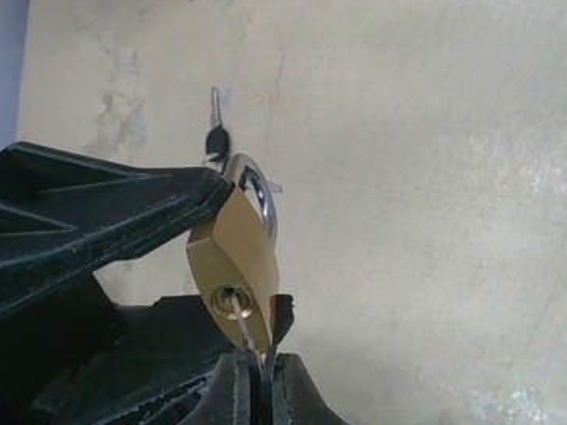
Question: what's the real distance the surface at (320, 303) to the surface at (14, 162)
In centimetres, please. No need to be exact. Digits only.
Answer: 24

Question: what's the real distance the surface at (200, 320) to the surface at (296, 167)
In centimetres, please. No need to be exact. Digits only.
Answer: 24

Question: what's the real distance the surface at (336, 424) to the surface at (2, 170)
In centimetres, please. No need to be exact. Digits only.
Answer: 15

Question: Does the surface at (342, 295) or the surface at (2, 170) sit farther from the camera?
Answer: surface at (342, 295)

